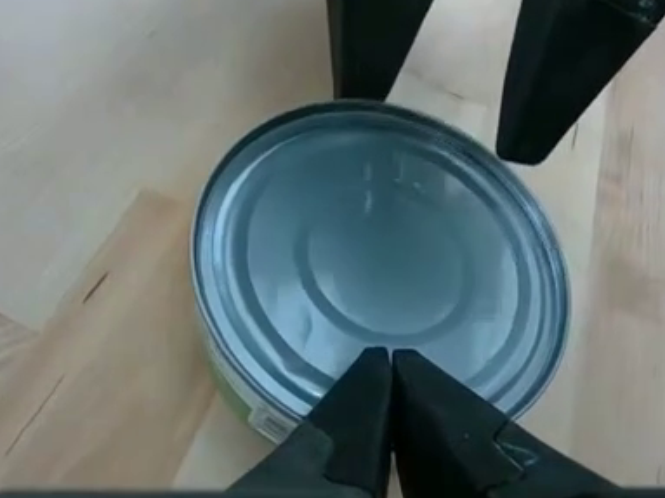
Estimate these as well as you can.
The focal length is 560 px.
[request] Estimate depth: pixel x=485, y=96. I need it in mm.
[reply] 173
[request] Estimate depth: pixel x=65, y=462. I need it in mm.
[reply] 103
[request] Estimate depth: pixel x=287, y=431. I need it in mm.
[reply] 95
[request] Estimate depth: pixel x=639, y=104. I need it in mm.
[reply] 186
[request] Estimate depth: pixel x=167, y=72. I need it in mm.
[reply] 152
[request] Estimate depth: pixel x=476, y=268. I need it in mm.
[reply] 111
